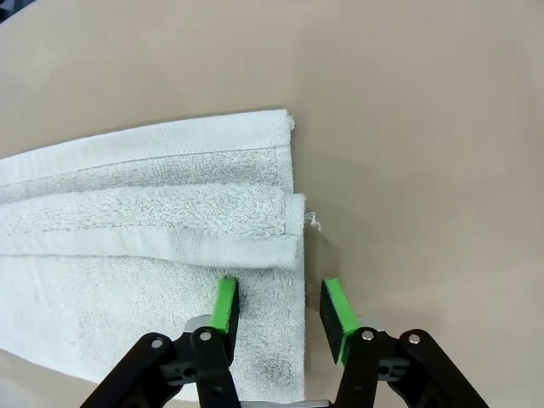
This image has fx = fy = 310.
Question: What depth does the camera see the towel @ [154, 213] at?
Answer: The photo places the towel @ [154, 213] at a depth of 13.5 centimeters.

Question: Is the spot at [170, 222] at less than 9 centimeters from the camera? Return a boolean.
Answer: false

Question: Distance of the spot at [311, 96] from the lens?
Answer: In this image, the depth of the spot at [311, 96] is roughly 13.0 centimeters.

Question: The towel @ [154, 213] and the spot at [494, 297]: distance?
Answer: distance from the towel @ [154, 213] to the spot at [494, 297] is roughly 19.5 centimeters

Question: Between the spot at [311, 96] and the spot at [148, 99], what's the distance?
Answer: distance from the spot at [311, 96] to the spot at [148, 99] is roughly 7.9 centimeters

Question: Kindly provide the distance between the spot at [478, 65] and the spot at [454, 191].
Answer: The segment joining the spot at [478, 65] and the spot at [454, 191] has a length of 6.7 centimeters.

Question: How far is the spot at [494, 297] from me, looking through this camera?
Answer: The z-distance from the camera to the spot at [494, 297] is 14.5 centimeters.

